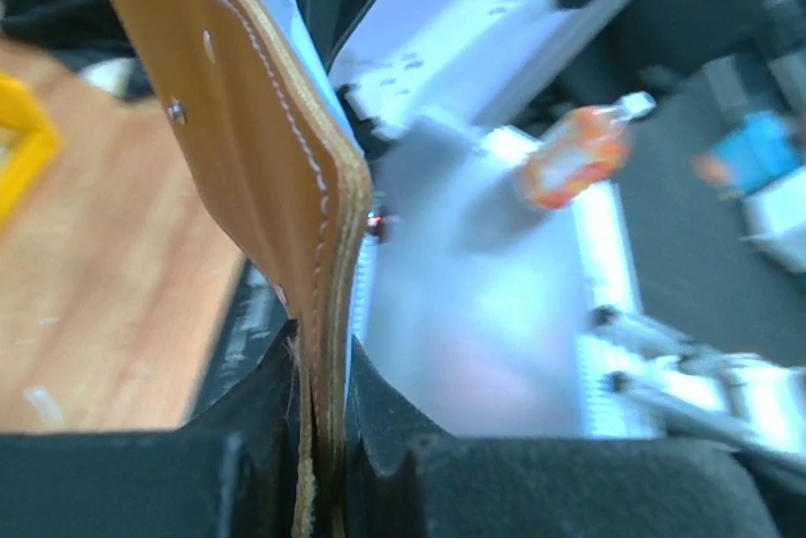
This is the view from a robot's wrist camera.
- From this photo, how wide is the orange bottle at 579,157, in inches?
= 4.2
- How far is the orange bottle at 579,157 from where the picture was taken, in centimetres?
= 81.0
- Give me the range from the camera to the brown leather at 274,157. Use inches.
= 4.0
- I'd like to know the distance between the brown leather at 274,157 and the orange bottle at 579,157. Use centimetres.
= 81.1
